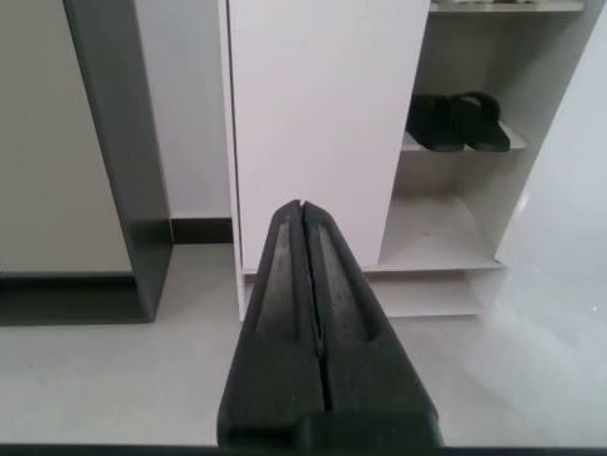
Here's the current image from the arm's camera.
How far away from the viewer does pixel [204, 61] sit? Use centimeters. Number only.
Answer: 74.0
Tell me the distance from the viewpoint to pixel [182, 188]. Use centimeters. Number only.
Answer: 88.9
Give me the range from the camera to pixel [425, 62]. Use centimeters. Number only.
Answer: 79.0
Is pixel [135, 305] more than 100 cm from where the picture was taken? Answer yes or no.
Answer: no
how far between pixel [152, 103] and pixel [192, 247]
Use centimeters. Number only.
Answer: 33.4
Which of pixel [152, 103] and pixel [192, 247] is at the greater distance from the camera?
Answer: pixel [192, 247]
From the camera, how far is pixel [340, 94]? Use centimeters. Number only.
Answer: 54.1
